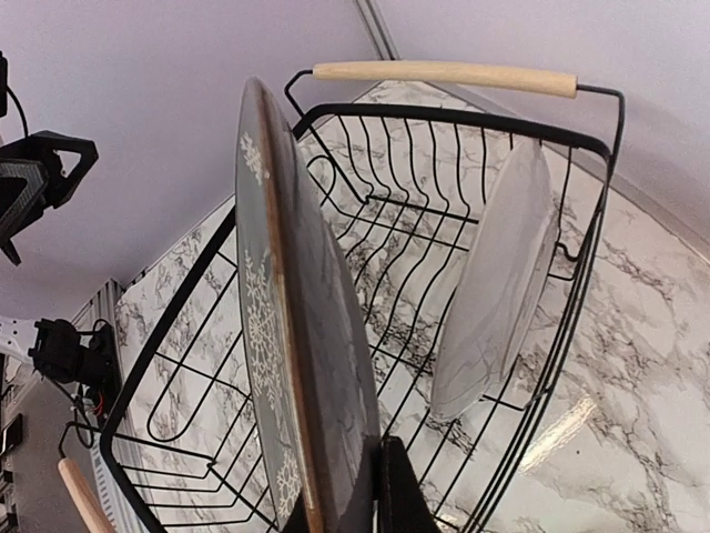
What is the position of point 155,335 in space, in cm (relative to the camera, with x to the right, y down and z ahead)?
(-18.0, 6.8, 32.5)

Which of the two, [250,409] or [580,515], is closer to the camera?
[580,515]

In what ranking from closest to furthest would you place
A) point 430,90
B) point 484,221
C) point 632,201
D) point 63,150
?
point 484,221
point 63,150
point 632,201
point 430,90

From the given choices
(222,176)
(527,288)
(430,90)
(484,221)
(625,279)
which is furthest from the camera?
(222,176)

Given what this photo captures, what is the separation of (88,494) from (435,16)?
0.71 m

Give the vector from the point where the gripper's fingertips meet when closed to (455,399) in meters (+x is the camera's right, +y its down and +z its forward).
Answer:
(0.063, 0.030, 0.120)

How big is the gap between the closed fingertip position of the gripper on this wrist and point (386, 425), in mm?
280

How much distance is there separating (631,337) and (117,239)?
0.81 meters

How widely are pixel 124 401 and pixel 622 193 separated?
57.5 cm

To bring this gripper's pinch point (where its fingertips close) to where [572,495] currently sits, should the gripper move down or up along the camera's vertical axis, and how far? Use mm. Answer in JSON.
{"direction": "down", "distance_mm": 149}

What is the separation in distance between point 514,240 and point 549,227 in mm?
48

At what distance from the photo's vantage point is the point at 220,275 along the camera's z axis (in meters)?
0.56

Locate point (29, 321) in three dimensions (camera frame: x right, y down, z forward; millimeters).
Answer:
(-476, 86, 432)

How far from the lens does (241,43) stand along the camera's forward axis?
0.55m

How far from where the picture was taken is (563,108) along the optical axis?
1.290 ft

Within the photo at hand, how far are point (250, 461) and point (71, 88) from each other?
0.59 m

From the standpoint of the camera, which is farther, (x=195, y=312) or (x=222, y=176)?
(x=222, y=176)

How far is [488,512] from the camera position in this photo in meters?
0.27

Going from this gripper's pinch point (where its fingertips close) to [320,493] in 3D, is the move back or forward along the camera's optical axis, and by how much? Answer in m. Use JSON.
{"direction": "back", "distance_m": 0.045}

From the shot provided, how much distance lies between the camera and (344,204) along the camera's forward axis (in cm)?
52.5

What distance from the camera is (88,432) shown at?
511mm

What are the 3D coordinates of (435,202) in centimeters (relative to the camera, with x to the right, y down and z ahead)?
(11.1, -7.6, 46.5)

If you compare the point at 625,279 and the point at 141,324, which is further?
the point at 141,324

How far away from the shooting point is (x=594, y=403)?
28.1cm

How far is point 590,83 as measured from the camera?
0.33 metres

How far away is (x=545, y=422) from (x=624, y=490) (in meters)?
0.10

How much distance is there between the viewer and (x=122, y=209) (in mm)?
623
